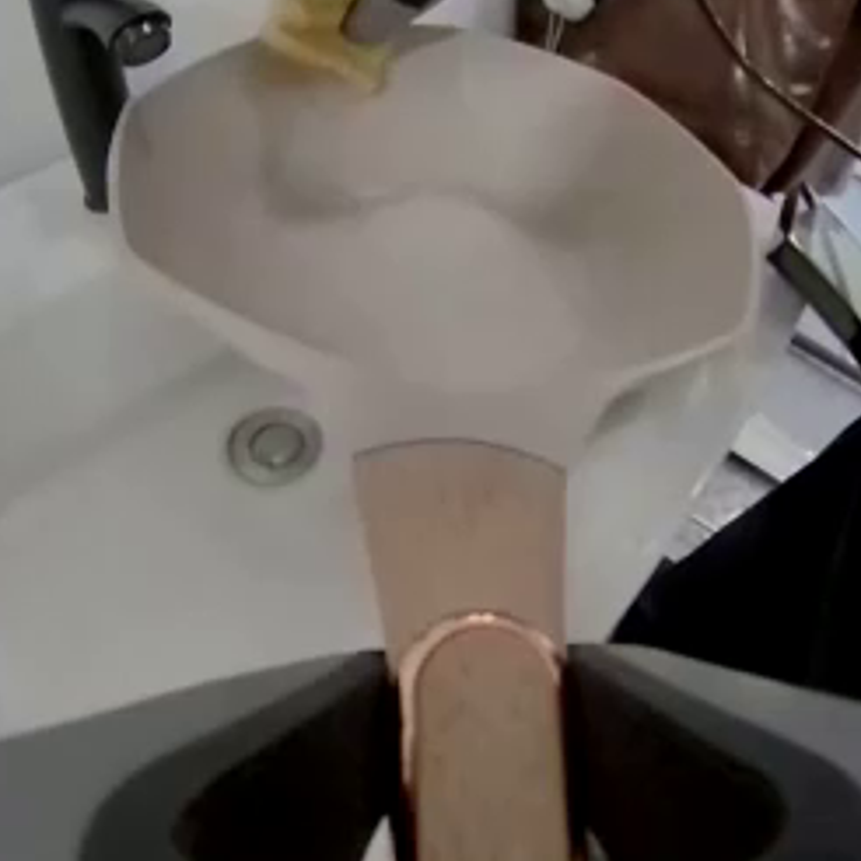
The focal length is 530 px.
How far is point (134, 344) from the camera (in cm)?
28.3
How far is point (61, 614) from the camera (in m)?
0.211
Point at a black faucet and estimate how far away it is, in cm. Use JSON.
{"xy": [85, 78], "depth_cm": 21.1}
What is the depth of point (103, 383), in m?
0.273
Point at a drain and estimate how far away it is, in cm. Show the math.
Position in the image: (271, 446)
Opposite edges: (225, 448), (320, 448)
Size in pixels = 320 − 225 = 95 px
Actual size ≈ 5.6 cm
Distance = focal length × actual size / size in pixels = 530 × 5.6 / 95 = 31.2 cm
